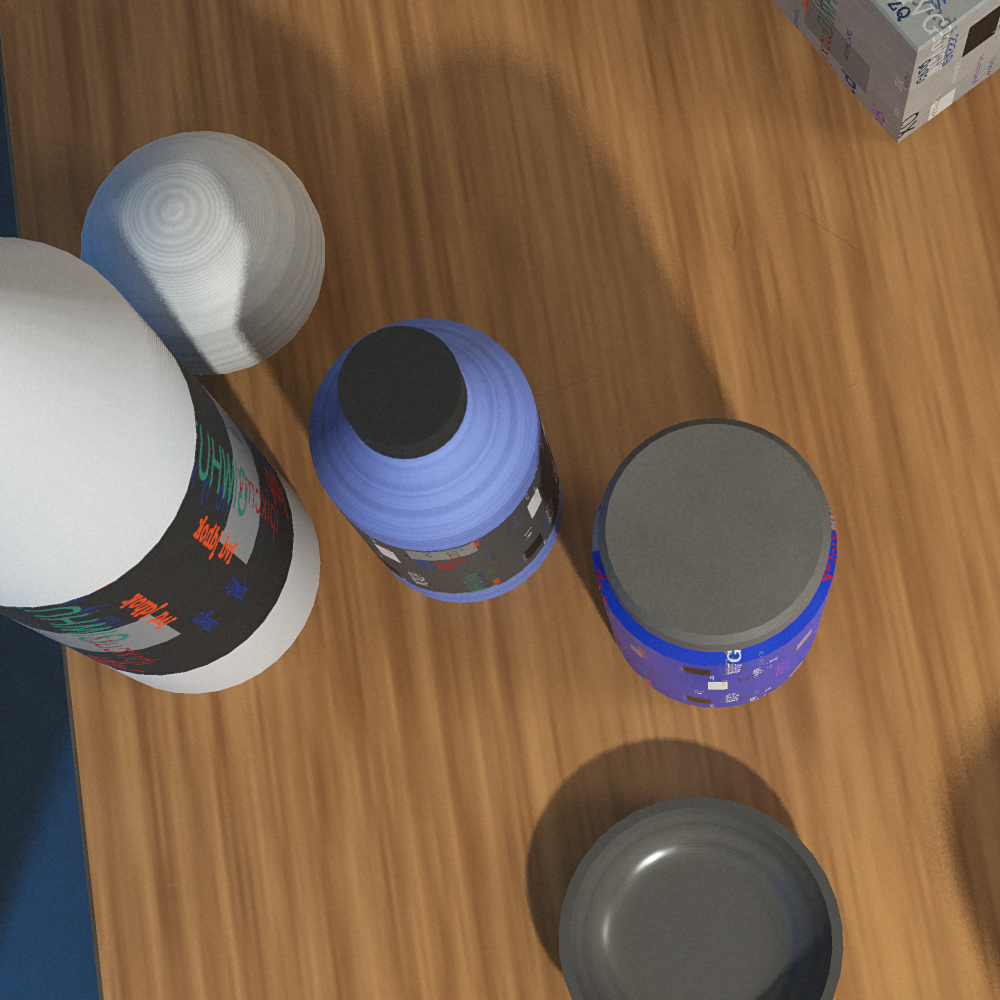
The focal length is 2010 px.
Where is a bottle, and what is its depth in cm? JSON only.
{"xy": [438, 458], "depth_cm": 49.5}
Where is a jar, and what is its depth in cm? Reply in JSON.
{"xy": [714, 560], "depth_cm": 48.5}
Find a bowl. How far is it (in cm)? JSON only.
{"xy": [700, 910], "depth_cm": 57.0}
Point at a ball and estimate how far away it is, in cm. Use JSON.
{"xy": [209, 247], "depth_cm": 56.1}
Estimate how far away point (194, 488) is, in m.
0.465
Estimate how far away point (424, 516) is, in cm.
50.8
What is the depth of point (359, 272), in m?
0.628
